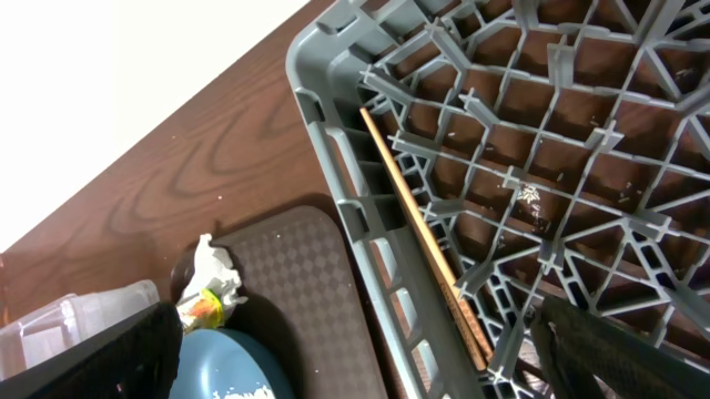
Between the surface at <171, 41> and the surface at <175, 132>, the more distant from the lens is the surface at <175, 132>.
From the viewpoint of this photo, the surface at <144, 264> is 56.7 centimeters away.
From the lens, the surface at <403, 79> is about 32.5 centimeters away.
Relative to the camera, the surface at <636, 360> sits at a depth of 6.3 centimeters.
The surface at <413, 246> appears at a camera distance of 30.0 centimeters.
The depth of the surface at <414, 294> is 27.4 centimeters.
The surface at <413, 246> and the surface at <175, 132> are 40.5 centimeters apart.
